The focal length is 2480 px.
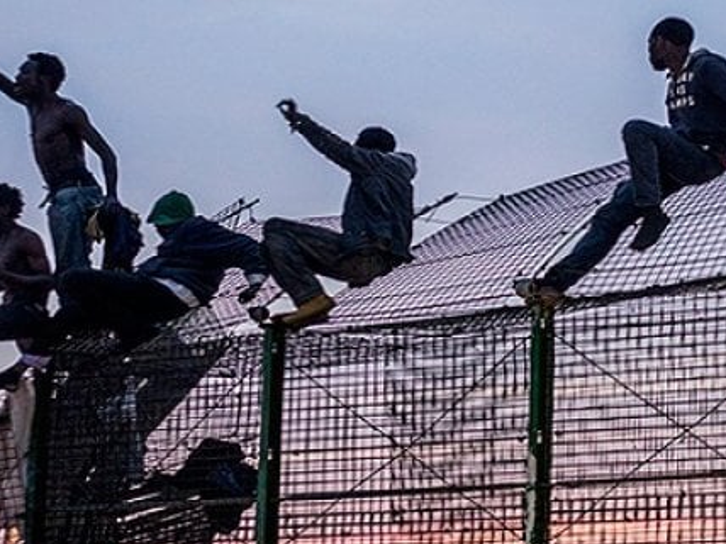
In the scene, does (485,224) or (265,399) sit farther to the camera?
(485,224)

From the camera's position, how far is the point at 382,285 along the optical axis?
1404cm

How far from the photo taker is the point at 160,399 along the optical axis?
1353 centimetres

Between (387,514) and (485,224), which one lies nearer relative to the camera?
(387,514)

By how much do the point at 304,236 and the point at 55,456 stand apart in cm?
193

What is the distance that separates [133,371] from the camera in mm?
13747

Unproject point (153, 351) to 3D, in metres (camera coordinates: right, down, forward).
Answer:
(-1.15, 0.44, 13.66)

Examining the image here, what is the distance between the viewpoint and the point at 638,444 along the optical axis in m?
11.1

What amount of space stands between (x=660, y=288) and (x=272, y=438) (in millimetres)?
2303

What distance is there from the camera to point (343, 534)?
12.0m

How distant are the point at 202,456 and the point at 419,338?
1560 mm

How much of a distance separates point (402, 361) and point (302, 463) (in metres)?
0.76

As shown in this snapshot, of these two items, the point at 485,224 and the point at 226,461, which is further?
the point at 485,224

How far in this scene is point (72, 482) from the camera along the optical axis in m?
13.8

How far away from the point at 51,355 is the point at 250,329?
117 cm

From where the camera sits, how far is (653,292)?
11302 millimetres

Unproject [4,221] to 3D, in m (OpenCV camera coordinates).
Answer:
(-2.23, -0.32, 15.49)

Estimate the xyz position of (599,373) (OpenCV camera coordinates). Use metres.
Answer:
(1.09, 0.47, 11.40)

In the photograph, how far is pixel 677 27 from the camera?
12.9 metres

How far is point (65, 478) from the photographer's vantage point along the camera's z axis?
13.9 meters

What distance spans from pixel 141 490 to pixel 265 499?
1.32 meters
